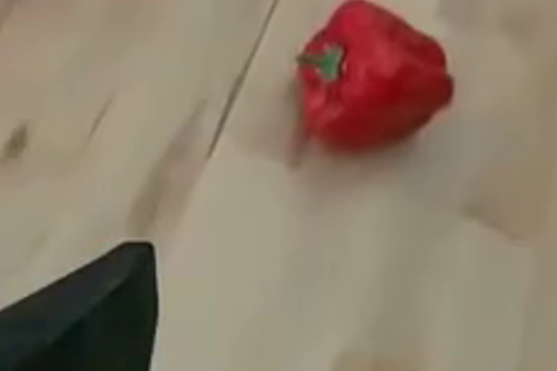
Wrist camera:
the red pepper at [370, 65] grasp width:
0.072 m
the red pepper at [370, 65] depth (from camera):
0.385 m
